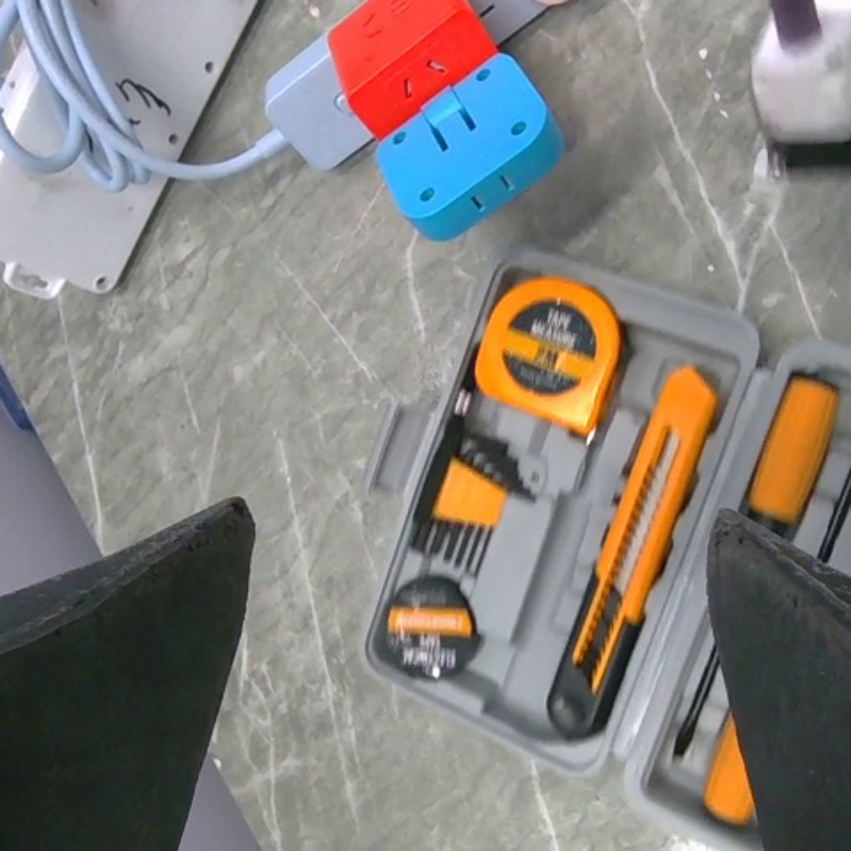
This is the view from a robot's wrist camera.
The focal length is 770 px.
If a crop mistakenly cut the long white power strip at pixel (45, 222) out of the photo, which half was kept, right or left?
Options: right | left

right

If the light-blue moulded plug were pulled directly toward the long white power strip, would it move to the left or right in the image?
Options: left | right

left

